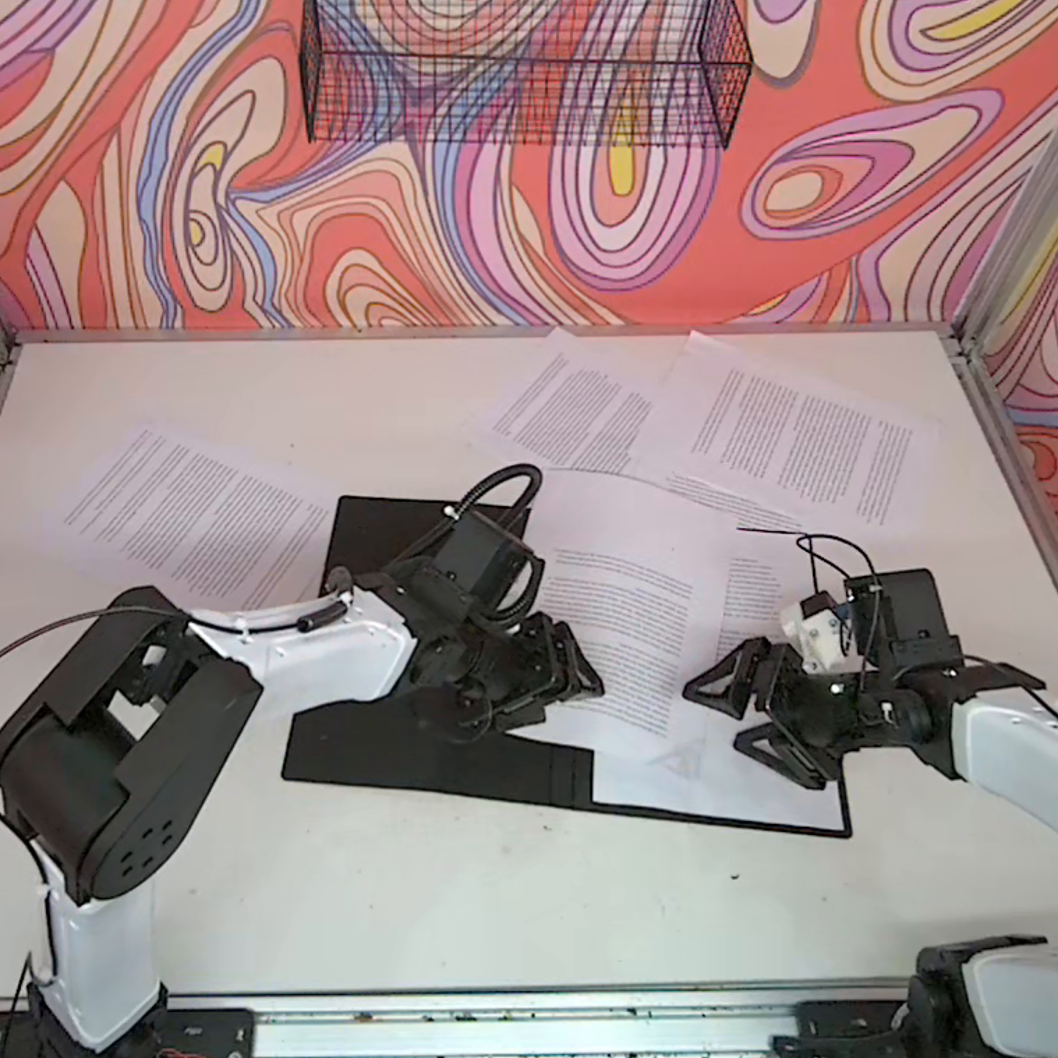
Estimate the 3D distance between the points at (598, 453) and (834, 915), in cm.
49.4
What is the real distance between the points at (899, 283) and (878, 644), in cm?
65.0
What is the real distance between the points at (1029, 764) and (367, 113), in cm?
82.1
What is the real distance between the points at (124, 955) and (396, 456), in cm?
60.5
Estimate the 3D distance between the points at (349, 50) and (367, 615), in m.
0.613
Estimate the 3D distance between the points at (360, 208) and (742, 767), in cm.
69.7
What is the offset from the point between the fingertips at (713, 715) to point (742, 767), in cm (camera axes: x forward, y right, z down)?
-0.6, 2.4, 4.3
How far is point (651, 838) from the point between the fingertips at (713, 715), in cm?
11.6
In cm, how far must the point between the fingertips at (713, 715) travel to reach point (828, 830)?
12.7
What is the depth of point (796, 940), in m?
0.825
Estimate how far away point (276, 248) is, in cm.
118.9
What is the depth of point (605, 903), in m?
0.827
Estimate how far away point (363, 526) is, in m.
1.057
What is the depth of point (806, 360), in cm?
124.0
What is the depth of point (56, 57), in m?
1.005
